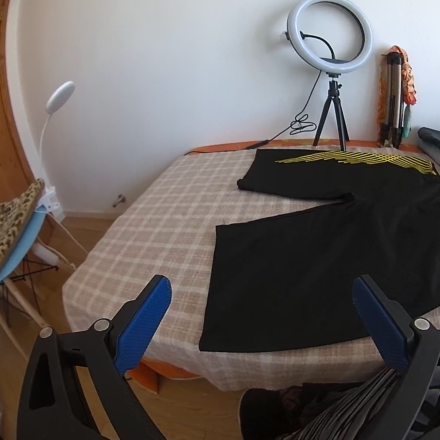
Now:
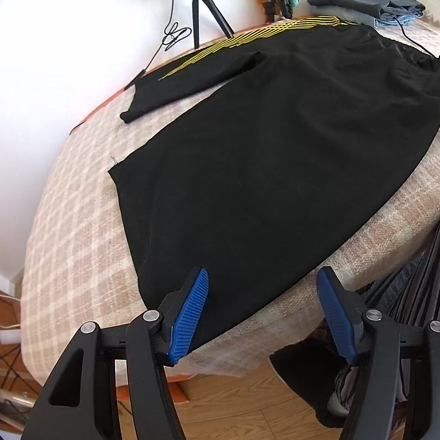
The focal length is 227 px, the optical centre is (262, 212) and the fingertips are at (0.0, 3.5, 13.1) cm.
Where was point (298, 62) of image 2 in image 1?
[372, 213]
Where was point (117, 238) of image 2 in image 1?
[204, 273]
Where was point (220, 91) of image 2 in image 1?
[312, 211]
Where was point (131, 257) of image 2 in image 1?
[208, 290]
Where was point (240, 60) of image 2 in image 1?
[336, 192]
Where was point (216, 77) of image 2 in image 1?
[315, 195]
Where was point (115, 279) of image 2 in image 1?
[191, 295]
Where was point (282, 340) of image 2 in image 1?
[262, 380]
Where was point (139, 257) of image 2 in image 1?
[212, 293]
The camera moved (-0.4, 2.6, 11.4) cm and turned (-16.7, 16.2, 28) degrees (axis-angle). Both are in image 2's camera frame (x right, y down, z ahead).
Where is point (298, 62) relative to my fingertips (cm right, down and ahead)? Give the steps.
Match in image 1: (372, 213)
Lens distortion: too large to triangulate
Depth ≈ 22.5 cm
Right of the camera ≈ 4.3 cm
Down from the camera ≈ -17.8 cm
From the fingertips = (right, down, depth) − fingertips = (4.3, -17.8, 22.5) − (0.0, 3.5, 13.1) = (4.3, -21.3, 9.4) cm
Between the fingers? no
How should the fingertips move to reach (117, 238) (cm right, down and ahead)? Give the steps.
Match in image 1: (204, 273)
Lens distortion: too large to triangulate
Depth ≈ 16.6 cm
Right of the camera ≈ -12.4 cm
Down from the camera ≈ 2.3 cm
From the fingertips = (right, down, depth) − fingertips = (-12.4, 2.3, 16.6) − (0.0, 3.5, 13.1) = (-12.4, -1.2, 3.5) cm
Between the fingers? no
